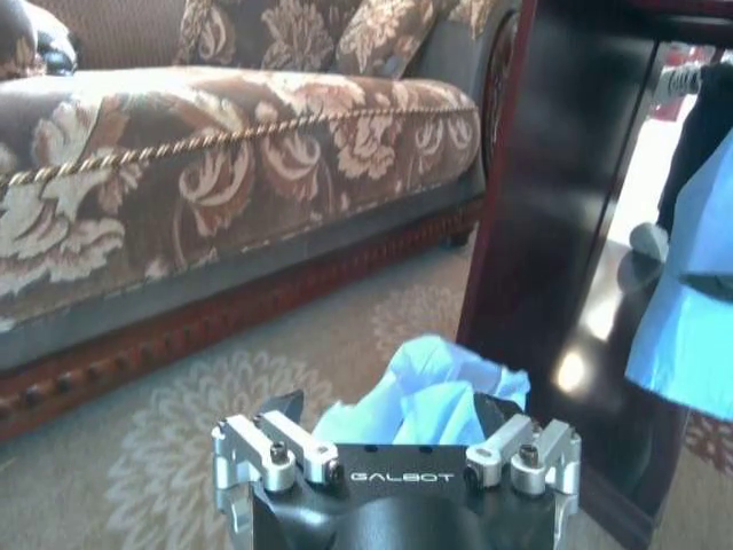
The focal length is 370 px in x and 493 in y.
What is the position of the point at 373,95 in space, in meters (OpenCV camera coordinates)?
(0.005, -0.331, 0.900)

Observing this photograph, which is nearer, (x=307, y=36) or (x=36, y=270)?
(x=36, y=270)

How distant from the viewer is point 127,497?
62.8 cm

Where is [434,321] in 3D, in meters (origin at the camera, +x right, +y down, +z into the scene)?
(0.188, 0.097, 1.119)

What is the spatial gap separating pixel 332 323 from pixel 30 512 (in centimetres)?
65.8

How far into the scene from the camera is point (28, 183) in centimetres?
46.8

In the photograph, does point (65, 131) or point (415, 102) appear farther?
point (415, 102)

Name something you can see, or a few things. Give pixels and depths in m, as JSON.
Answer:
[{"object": "bag", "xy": [426, 389], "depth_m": 0.408}]

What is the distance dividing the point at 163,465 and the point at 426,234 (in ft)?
2.954

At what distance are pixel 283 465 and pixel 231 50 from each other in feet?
4.120

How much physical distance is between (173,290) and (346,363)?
0.416 m

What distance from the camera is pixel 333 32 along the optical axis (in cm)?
142.7

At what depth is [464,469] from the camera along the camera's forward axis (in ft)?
0.415

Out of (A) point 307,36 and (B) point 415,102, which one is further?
(A) point 307,36

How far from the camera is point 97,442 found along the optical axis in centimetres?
69.2

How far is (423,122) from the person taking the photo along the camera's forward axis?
100.2 centimetres

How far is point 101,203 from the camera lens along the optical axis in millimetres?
523

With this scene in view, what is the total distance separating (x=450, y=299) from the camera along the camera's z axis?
121.8cm
